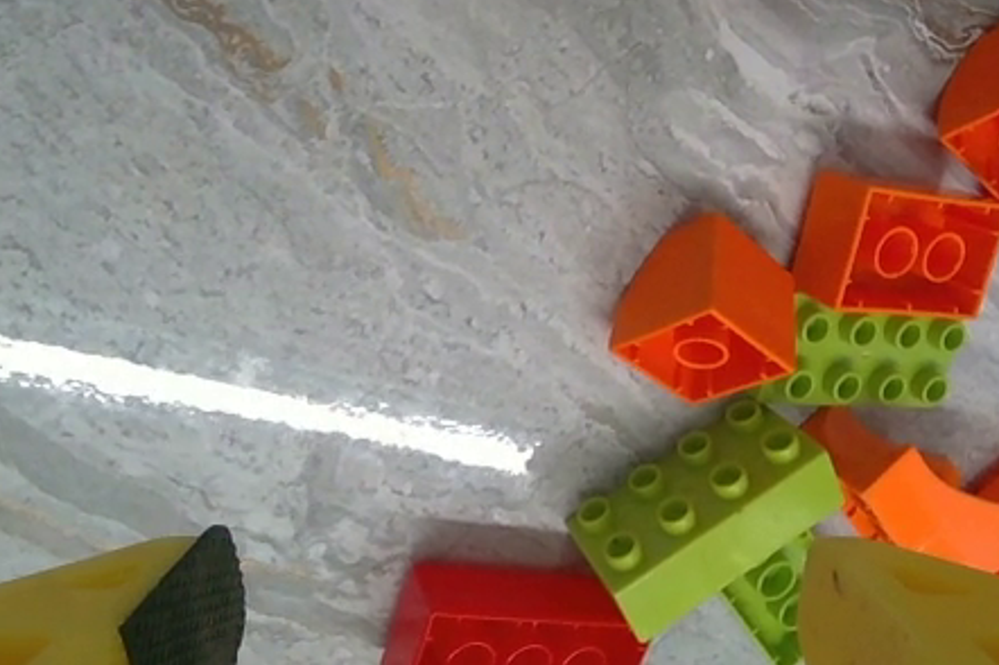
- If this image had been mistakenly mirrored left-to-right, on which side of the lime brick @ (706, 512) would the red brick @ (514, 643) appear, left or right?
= right
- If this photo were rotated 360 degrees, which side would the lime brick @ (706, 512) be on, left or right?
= right
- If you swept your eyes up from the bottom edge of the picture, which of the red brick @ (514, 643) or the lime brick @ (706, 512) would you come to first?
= the red brick
